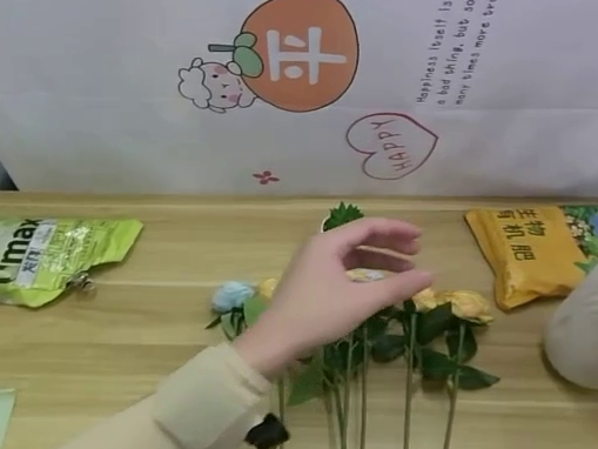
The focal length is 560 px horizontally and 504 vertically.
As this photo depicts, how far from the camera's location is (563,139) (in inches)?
26.45

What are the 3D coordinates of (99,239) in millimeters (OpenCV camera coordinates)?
(-244, 19, 689)

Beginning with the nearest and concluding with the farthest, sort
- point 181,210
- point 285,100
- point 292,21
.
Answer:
point 292,21 < point 285,100 < point 181,210

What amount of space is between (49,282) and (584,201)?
2.304 feet

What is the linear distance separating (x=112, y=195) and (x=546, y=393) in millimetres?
599

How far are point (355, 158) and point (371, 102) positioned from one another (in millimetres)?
109

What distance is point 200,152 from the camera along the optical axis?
70.8cm

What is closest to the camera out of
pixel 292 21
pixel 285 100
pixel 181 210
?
pixel 292 21

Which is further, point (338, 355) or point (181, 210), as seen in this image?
point (181, 210)

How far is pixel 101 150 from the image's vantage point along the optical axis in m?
0.711

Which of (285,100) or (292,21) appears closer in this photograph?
(292,21)

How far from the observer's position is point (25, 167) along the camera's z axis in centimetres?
74.9

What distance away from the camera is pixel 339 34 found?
0.539m

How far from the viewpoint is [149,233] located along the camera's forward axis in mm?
731

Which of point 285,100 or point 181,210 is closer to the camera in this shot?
point 285,100

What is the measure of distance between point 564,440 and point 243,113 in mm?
490

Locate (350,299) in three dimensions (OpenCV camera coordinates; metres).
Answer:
(0.038, 0.061, 0.430)

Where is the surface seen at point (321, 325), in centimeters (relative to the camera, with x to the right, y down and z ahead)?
(1.6, 8.1, 42.3)

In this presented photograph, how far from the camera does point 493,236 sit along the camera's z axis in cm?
69.6

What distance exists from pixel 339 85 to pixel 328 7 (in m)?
0.103

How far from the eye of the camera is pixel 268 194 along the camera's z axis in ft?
2.623

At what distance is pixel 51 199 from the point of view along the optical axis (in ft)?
2.585

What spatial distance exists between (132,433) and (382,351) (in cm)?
29.3
